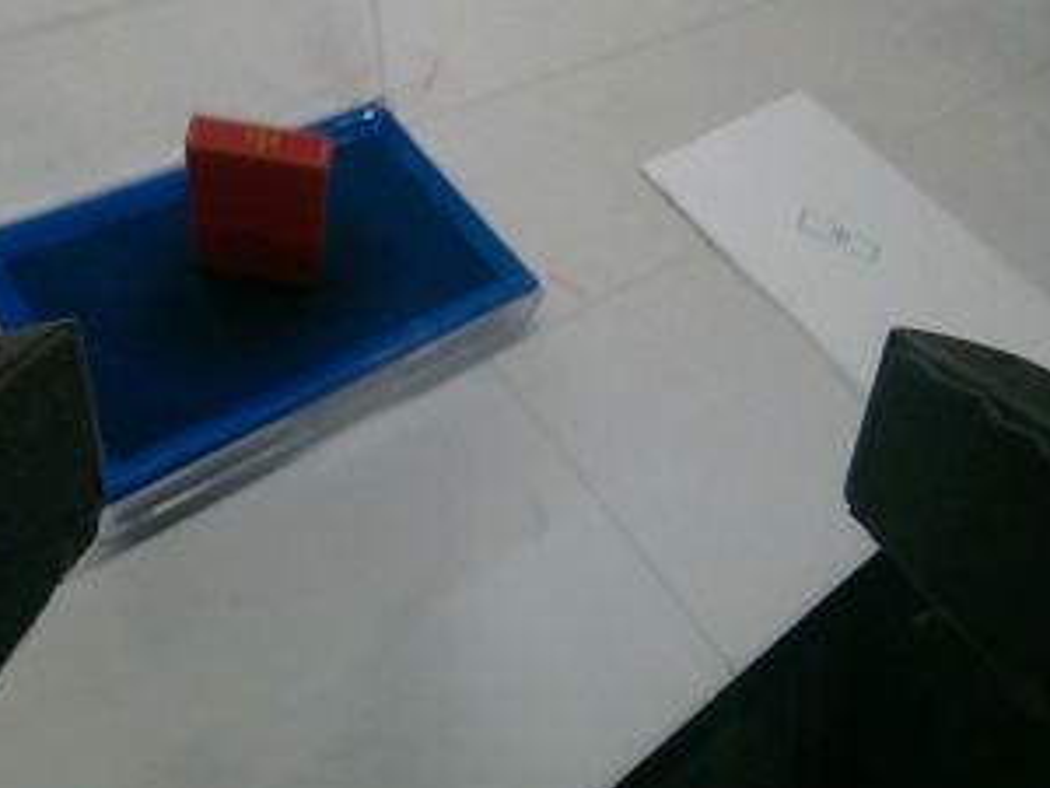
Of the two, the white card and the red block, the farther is the white card.
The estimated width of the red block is 0.03 m.
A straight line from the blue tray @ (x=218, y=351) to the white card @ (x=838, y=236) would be 0.23 m long.
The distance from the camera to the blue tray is 0.19 m.
